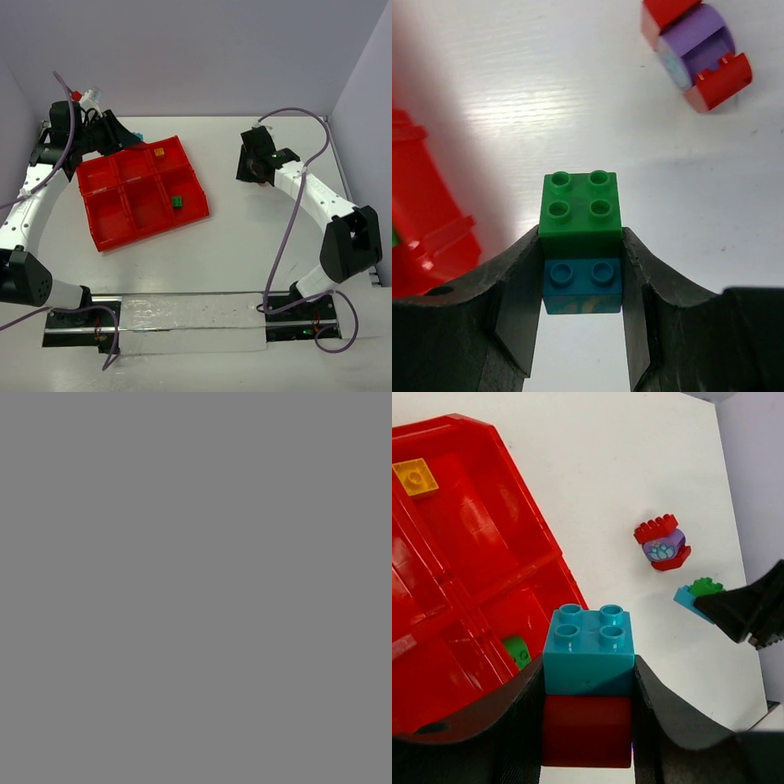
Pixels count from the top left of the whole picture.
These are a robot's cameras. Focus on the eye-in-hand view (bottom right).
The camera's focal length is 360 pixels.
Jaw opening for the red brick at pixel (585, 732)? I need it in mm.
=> approximately 29 mm
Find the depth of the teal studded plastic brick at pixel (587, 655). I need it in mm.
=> approximately 121 mm
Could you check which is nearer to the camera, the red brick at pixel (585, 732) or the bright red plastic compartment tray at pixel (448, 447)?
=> the red brick
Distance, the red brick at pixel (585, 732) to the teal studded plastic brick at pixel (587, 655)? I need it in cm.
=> approximately 2.5 cm
